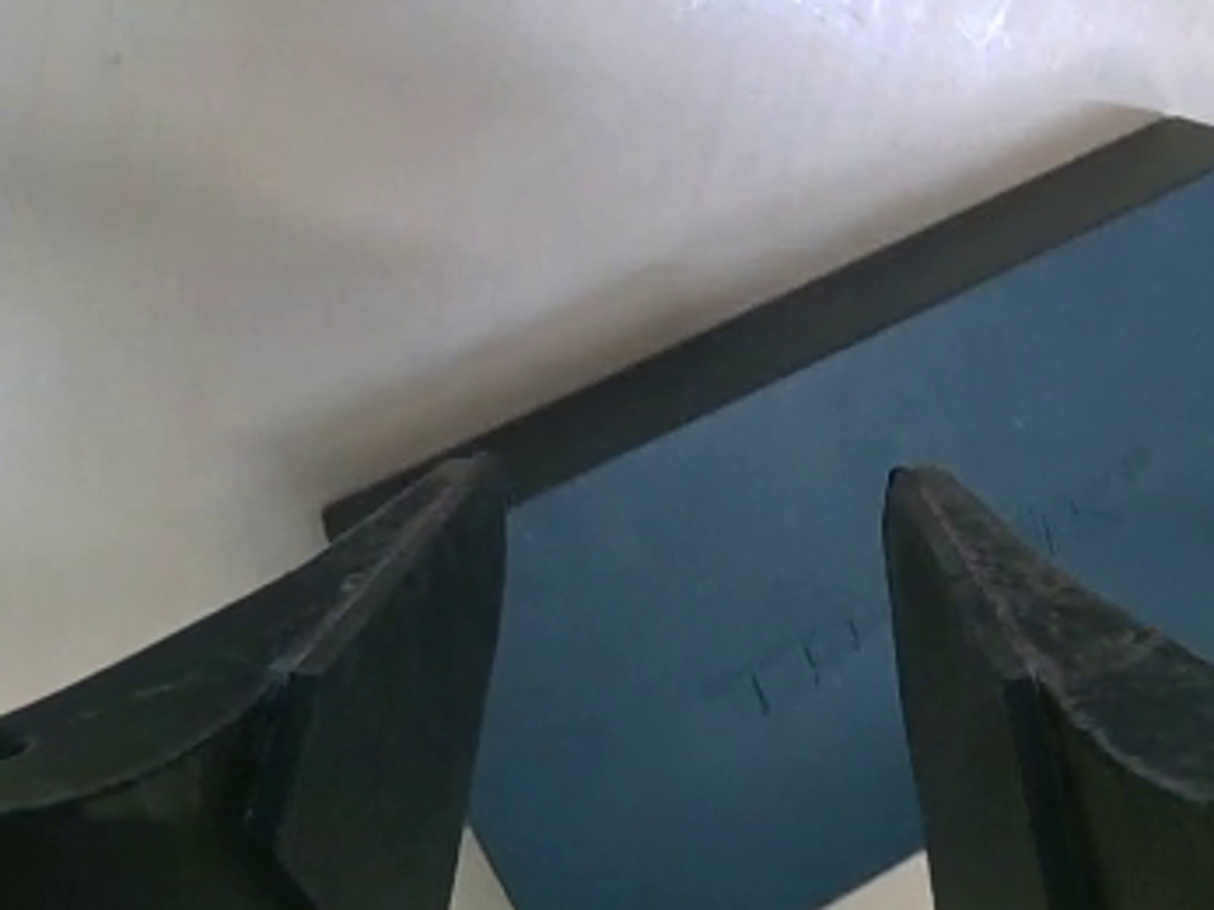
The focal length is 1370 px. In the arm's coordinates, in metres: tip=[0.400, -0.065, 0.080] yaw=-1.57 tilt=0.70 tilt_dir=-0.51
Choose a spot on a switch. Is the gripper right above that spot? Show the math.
Switch: pixel (1019, 425)
Going straight down, the gripper lands at: (539, 326)
Gap right in the image ≈ 0.072 m
Gap up in the image ≈ -0.019 m
Image right, in the arm's axes = (cos(yaw), sin(yaw)) = (cos(-1.57), sin(-1.57)) = (0.001, -1.000)
Image up, in the arm's axes = (-sin(yaw), cos(yaw)) = (1.000, 0.001)
Move = gap right * image right + gap up * image up = 0.072 * (0.001, -1.000) + (-0.019) * (1.000, 0.001) = (-0.019, -0.072) m
Goal = tip + move = (0.400, -0.065) + (-0.019, -0.072) = (0.381, -0.137) m
Distance to move = sqrt((-0.019)^2 + (-0.072)^2) = 0.074 m
Lined up (within 0.02 m)? 0.074 >= 0.02, so no
